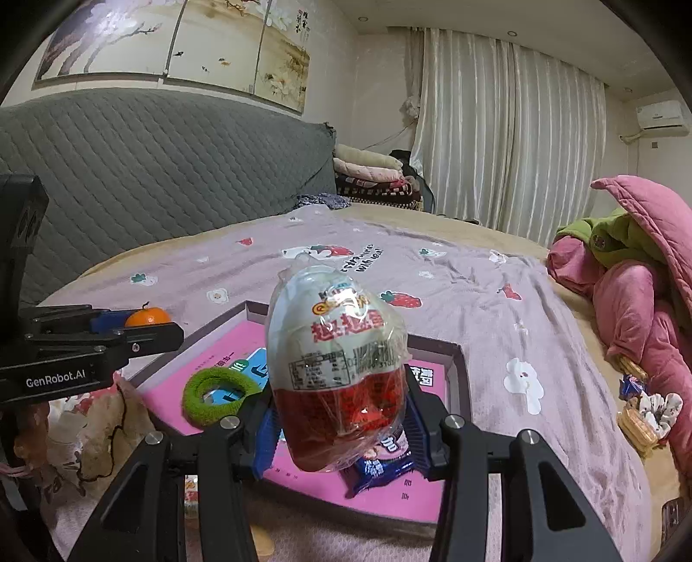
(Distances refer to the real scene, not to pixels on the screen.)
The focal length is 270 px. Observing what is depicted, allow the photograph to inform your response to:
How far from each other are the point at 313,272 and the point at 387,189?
75.15 inches

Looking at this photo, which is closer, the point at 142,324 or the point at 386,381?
the point at 386,381

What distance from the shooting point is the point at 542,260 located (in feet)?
2.762

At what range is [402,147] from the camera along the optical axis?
2364mm

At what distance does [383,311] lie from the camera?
0.091 metres

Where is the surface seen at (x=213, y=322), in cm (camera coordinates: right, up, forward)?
(-16.8, -2.6, 31.5)

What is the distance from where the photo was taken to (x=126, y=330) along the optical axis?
112mm

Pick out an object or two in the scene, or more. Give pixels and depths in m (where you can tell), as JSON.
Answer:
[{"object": "crumpled translucent bag", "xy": [91, 428]}, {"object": "plastic-wrapped chocolate egg", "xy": [337, 368], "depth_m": 0.076}]

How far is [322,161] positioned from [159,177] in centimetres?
118.9

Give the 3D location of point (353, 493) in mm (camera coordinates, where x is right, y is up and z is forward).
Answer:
(7, -137, 155)

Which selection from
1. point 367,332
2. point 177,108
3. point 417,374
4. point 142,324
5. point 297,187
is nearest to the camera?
point 367,332

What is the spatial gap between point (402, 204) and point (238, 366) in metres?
1.828

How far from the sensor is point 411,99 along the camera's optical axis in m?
2.060

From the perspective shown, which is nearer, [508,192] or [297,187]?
[297,187]

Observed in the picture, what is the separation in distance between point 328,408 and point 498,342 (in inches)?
14.73

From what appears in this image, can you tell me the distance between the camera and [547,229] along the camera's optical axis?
2.062 meters

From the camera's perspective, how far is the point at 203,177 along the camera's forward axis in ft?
2.629

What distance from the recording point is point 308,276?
0.093 m
